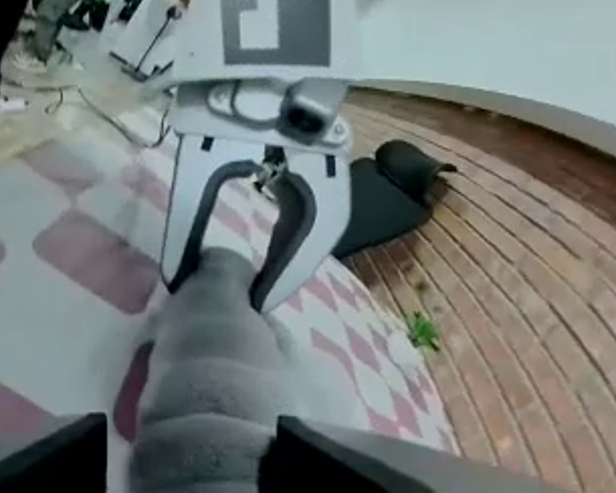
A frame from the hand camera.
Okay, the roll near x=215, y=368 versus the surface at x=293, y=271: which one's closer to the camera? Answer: the roll near x=215, y=368
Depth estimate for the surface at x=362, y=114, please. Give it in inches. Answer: around 81.1 inches
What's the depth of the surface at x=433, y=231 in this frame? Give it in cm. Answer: around 101.0 centimetres
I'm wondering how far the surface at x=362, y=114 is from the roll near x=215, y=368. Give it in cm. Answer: around 219.8 centimetres
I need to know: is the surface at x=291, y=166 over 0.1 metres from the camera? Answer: yep
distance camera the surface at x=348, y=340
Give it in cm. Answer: around 42.1 centimetres
